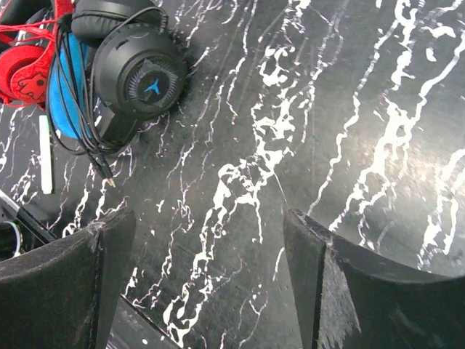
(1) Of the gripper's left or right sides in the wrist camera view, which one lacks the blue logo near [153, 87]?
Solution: Right
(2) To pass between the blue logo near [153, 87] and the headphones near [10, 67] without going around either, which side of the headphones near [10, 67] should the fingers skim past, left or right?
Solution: Right
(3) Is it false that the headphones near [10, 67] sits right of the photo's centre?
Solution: Yes
